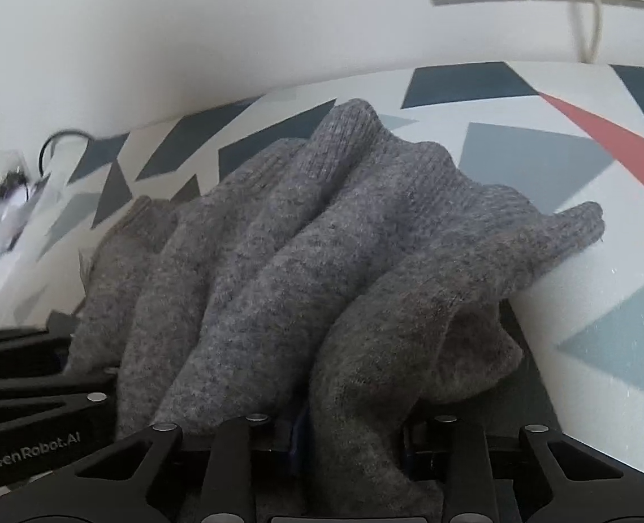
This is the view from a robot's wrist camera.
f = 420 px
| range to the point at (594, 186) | 20 cm |
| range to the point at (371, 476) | 9 cm |
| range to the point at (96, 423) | 12 cm |
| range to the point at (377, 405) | 9 cm |
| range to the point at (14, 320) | 33 cm |
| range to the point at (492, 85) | 30 cm |
